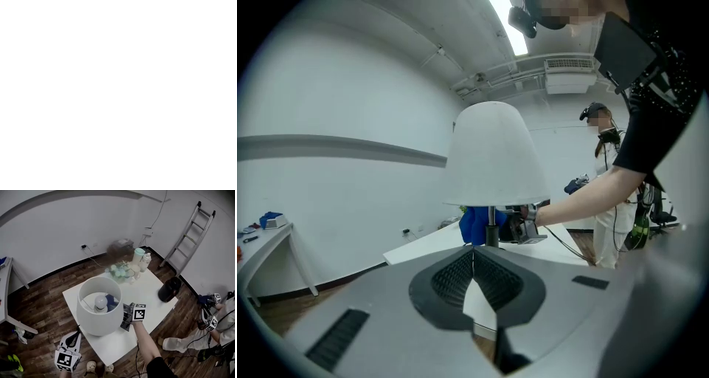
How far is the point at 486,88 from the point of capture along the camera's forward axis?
2.060 metres

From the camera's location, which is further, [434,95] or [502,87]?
[502,87]

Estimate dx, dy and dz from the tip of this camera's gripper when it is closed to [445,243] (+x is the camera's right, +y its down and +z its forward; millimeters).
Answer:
(-118, 163, 312)

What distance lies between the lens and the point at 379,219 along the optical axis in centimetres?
105.4

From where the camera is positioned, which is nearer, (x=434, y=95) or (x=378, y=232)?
(x=378, y=232)

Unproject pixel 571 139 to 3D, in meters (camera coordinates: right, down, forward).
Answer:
(2.044, -1.051, 1.739)

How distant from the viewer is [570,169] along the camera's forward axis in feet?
6.034

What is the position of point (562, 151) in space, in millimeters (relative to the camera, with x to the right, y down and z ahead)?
(1860, -806, 1870)

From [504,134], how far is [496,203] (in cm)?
9.9

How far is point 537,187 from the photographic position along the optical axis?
0.138 meters

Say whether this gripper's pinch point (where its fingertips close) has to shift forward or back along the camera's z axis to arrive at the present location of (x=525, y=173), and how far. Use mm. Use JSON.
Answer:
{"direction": "forward", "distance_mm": 27}

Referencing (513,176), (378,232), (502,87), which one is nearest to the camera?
(513,176)

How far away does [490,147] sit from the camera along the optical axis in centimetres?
14.2

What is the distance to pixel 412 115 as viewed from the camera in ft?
4.088

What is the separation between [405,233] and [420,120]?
5.259ft

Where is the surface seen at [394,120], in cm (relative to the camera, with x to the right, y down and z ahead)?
(-93.4, -83.0, 104.9)

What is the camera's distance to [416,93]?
4.096 feet

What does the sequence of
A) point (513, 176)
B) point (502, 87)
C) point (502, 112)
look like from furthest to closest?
point (502, 87)
point (502, 112)
point (513, 176)

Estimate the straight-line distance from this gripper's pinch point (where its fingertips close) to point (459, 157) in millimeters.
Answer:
114

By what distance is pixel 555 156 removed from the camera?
195.5cm

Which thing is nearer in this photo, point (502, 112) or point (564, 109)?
point (502, 112)

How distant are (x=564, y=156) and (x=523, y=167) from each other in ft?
8.532

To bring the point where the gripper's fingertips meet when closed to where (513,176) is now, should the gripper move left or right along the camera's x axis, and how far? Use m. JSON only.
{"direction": "right", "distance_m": 0.042}

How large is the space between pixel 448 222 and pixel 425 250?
1.495 m

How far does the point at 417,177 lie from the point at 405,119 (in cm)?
81.6

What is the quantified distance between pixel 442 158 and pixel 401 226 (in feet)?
4.226

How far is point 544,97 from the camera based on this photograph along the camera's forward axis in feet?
5.982
